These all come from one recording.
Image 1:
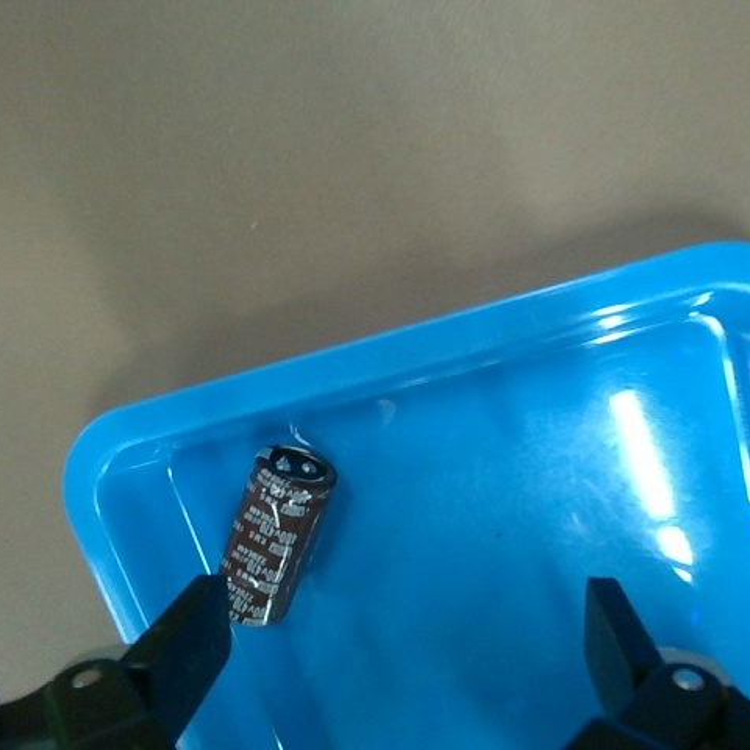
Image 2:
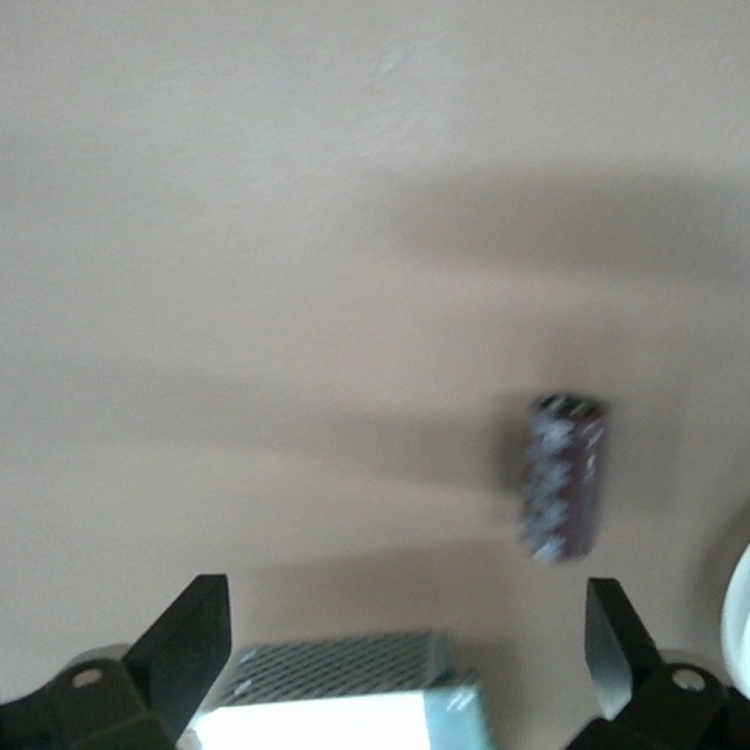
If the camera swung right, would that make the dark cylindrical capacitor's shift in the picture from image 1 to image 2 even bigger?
No.
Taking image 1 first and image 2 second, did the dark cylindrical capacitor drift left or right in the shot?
Right.
